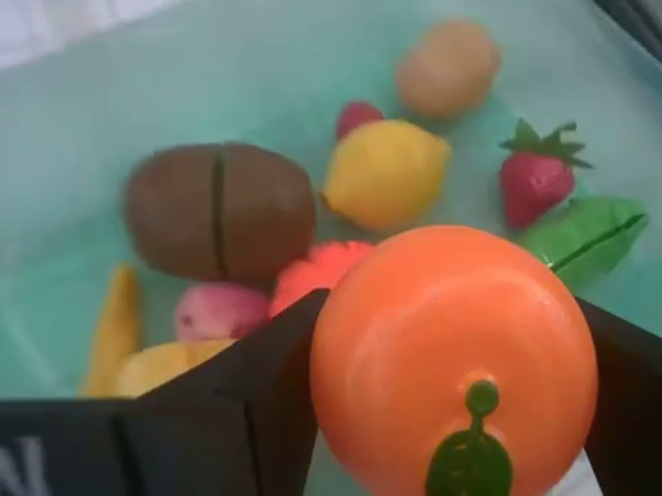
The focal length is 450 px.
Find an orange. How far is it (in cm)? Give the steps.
Position in the image: (356, 372)
Opposite edges: (310, 360), (596, 360)
Size in pixels = 596 - 310 = 286 px
Physical size ≈ 4.8 cm
Depth = focal length × physical size / size in pixels = 450 × 4.8 / 286 = 7.6 cm
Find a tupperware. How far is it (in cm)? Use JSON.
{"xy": [50, 81], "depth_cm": 20.1}
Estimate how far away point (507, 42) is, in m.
0.26
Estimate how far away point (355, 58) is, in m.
0.23
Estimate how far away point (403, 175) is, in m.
0.17
